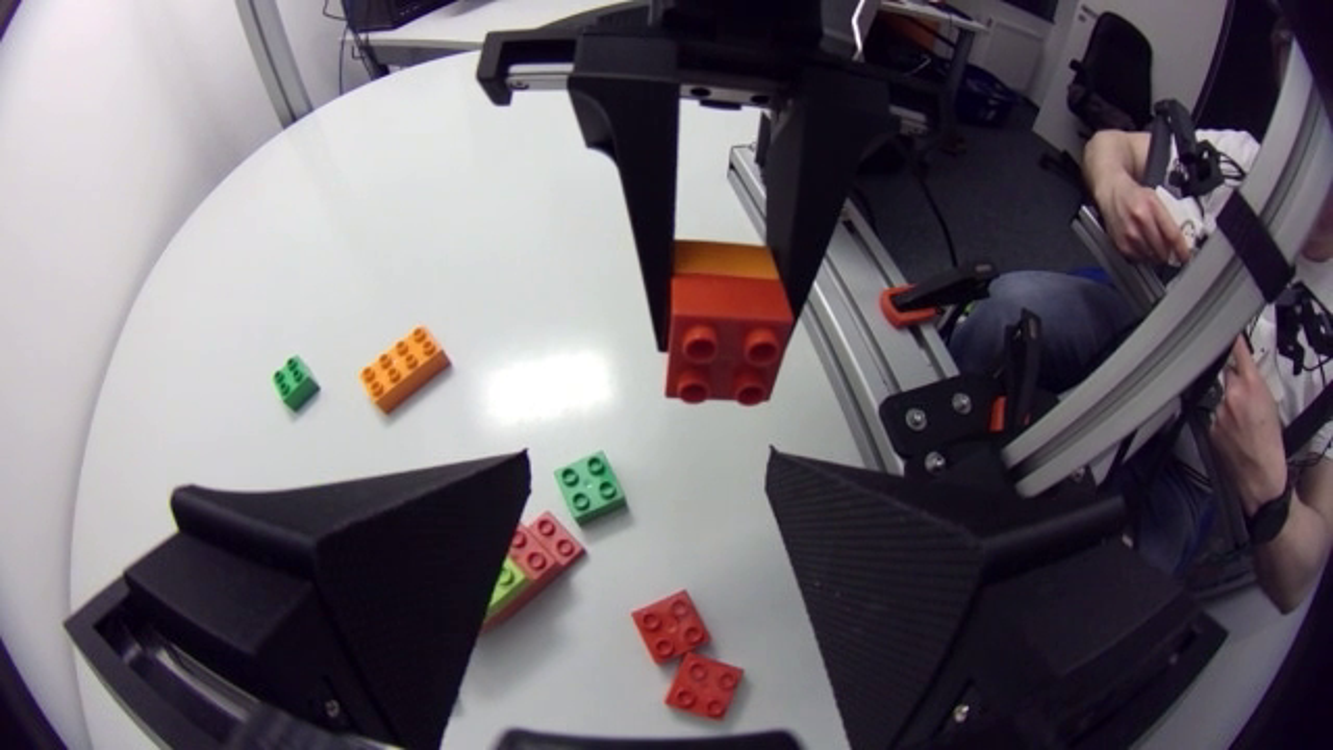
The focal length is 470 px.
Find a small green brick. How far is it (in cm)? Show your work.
Position in the image: (590, 488)
Opposite edges: (578, 460), (602, 514)
Apparent span = sqrt((602 - 578)^2 + (514 - 460)^2) = 59 px
Physical span ≈ 3.3 cm
Distance = focal length * physical span / apparent span = 470 * 3.3 / 59 = 26.3 cm
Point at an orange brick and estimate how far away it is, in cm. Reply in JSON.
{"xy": [413, 361], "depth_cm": 30.0}
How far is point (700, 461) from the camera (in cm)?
28.0
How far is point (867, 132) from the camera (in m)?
0.12
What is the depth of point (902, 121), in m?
0.13
